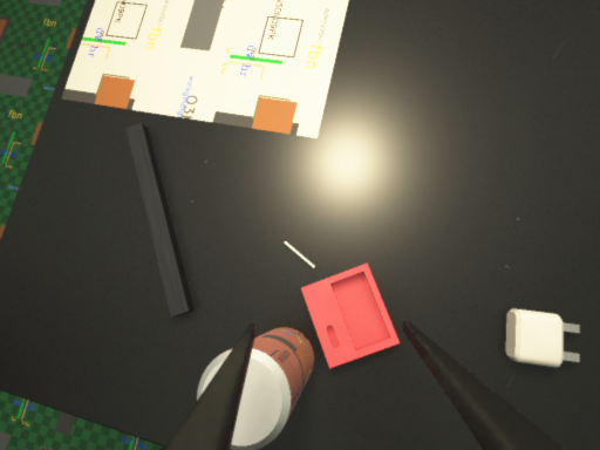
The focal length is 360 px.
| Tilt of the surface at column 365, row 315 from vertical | 90° |
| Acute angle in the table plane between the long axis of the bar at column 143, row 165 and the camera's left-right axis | 72° |
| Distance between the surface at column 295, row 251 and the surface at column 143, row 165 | 7 in |
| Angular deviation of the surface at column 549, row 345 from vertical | 90° |
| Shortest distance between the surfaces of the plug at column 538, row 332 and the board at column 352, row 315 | 3 in |
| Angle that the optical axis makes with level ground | 77° |
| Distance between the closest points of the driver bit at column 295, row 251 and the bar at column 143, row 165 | 4 in |
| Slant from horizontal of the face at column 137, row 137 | 1° |
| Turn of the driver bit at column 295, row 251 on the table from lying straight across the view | 41° |
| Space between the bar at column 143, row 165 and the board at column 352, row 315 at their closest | 4 in |
